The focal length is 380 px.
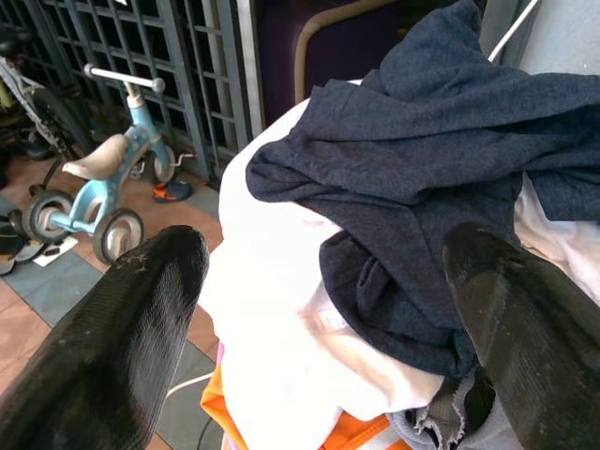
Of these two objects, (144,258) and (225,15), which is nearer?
(144,258)

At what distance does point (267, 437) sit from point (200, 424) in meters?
0.69

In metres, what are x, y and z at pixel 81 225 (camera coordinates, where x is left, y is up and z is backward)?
(0.626, -0.006, -1.057)

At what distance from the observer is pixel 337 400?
18.4cm

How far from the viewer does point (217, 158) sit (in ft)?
4.04

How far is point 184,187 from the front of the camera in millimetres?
1214

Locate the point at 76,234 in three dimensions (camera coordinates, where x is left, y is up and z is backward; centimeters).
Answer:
(68.9, -3.5, -114.0)

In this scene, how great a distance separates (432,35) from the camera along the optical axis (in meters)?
0.25

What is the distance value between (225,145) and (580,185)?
3.649 ft

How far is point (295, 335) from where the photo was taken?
0.18 m

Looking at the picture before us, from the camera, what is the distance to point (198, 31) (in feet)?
3.42

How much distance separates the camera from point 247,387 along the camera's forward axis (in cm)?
22.9

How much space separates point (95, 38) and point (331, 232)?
56.38 inches

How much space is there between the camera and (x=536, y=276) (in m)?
0.07

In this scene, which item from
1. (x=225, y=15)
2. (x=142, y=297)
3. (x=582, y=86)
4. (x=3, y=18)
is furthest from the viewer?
(x=3, y=18)

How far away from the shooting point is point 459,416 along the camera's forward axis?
0.17m

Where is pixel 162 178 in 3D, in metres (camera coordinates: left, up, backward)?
(0.458, 0.146, -1.228)

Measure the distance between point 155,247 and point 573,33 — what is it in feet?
2.74

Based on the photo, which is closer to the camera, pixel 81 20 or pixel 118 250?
pixel 118 250

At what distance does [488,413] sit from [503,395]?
12.2cm

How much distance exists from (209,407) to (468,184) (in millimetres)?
225

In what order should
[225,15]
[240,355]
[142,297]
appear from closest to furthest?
[142,297], [240,355], [225,15]

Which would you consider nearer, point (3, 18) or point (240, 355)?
point (240, 355)
